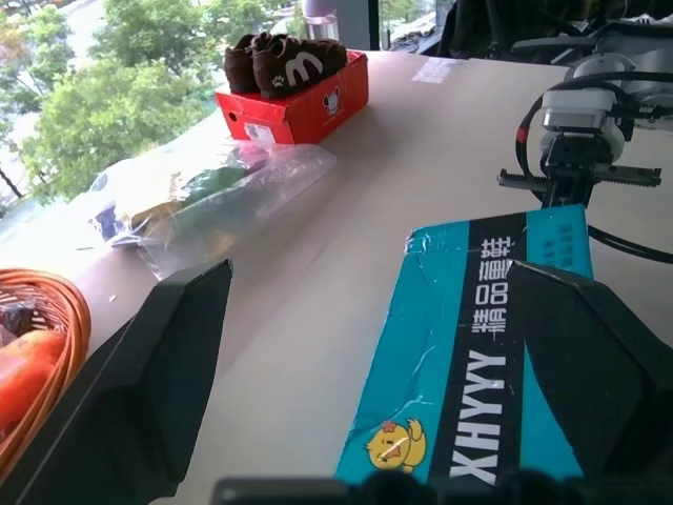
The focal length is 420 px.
1. How far is the point at (422, 406) from where the picture was taken?
~23.7 cm
2. Say the depth of the point at (224, 408).
~36.4 cm
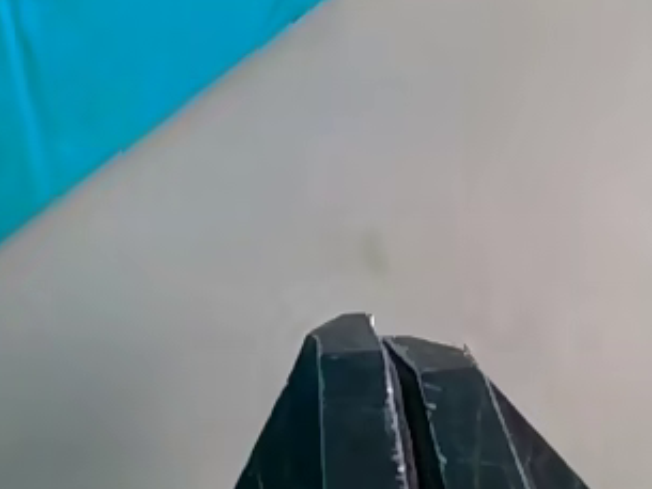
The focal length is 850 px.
3. How far is the point at (3, 265) from where the picture was taken?
~13.4 cm
4. Say the depth of the point at (428, 396).
~7.7 cm
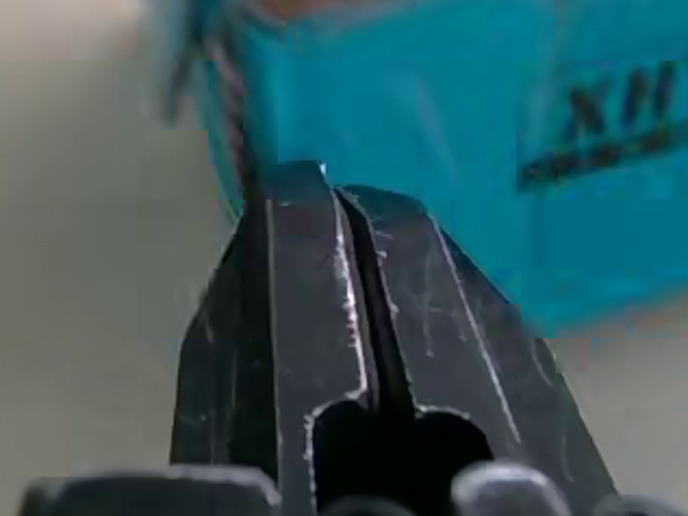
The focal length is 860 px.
5. How far is the point at (250, 76) from where the picture was taken?
~9.6 cm
6. Say the depth of the point at (339, 85).
~9.5 cm
